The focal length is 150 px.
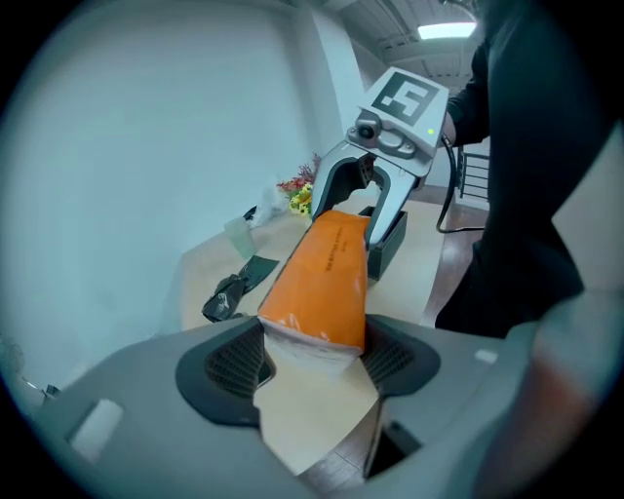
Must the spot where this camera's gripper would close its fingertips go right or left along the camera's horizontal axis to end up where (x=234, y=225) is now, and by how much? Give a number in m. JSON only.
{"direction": "left", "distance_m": 0.265}

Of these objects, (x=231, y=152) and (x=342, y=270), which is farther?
(x=231, y=152)

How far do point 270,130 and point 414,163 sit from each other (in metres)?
1.09

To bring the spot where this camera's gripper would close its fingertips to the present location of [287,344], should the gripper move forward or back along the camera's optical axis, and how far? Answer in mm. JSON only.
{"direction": "back", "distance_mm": 27}

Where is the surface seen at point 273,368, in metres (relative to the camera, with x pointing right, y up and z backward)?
(-0.063, -0.204, -0.201)

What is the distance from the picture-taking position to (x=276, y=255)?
0.49 meters

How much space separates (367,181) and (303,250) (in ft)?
0.55

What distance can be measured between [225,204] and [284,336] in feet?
3.10

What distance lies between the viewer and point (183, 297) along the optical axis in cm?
38.8

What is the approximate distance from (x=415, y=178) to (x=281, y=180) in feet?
3.41

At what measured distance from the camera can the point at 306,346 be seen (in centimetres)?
7.7

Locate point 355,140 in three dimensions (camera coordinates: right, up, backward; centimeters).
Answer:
(5.4, 13.0, -15.2)

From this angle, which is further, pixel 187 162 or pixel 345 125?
pixel 345 125

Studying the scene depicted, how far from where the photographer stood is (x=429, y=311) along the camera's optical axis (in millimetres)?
938

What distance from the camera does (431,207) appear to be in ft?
1.84

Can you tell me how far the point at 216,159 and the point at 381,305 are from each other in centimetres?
102.0

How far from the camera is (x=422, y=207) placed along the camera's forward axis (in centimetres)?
57.3

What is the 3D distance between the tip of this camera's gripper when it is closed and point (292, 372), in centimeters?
17.4

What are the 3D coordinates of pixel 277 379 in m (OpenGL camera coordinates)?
(-0.054, -0.211, -0.185)

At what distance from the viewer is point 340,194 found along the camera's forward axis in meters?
0.21

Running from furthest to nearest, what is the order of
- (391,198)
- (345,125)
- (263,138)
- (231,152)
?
(345,125) > (263,138) > (231,152) > (391,198)

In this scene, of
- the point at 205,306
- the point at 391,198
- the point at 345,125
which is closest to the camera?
the point at 391,198

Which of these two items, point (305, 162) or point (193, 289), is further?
point (305, 162)

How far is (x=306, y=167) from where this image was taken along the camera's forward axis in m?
0.75

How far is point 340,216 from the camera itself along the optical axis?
16.8 cm

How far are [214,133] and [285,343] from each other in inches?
41.09

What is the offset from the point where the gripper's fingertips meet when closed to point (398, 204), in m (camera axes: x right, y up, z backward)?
(0.080, 0.098, -0.024)
